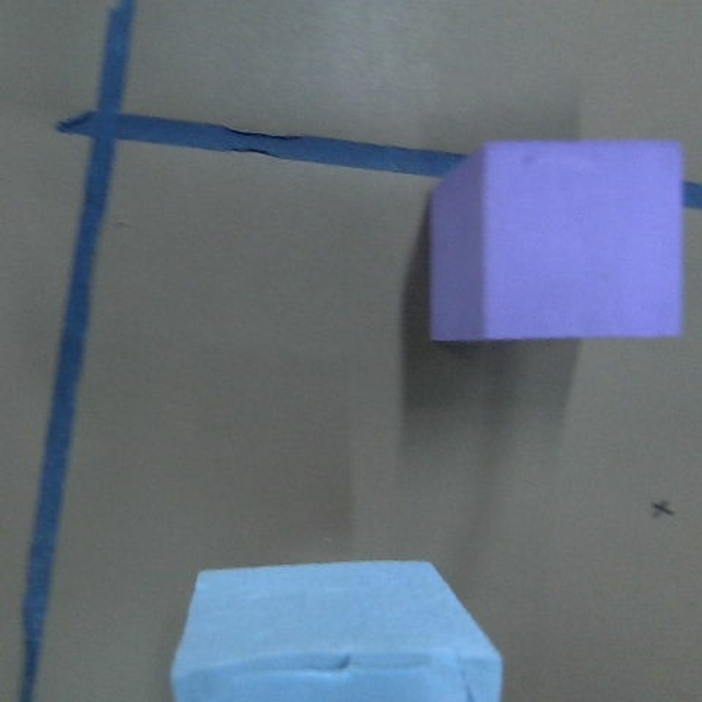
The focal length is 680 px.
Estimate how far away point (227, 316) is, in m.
0.26
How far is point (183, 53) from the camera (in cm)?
25.5
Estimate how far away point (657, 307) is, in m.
0.20
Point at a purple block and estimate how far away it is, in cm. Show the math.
Position in the image: (557, 234)
Opposite edges: (432, 240), (680, 240)
Apparent size = 680 − 432 = 248 px
Physical size ≈ 7.8 cm
Depth = focal length × physical size / apparent size = 680 × 7.8 / 248 = 21.4 cm
